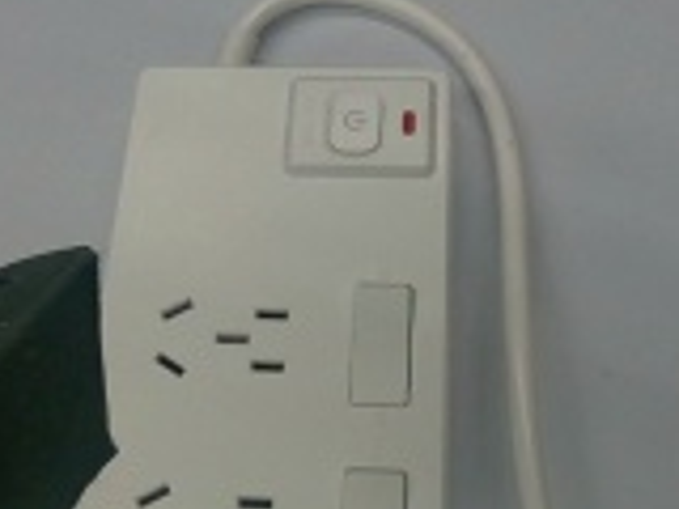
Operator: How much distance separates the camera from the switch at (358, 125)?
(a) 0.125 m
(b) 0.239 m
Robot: b
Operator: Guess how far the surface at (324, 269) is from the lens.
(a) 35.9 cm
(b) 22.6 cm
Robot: b
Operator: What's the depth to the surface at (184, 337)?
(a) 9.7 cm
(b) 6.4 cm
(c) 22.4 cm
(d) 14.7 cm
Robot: c
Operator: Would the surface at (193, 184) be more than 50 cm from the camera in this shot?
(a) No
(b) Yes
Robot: a
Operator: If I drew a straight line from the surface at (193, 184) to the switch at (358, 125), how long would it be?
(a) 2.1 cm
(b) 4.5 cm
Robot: b
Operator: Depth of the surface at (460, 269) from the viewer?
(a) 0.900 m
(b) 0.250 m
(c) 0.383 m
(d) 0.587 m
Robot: b
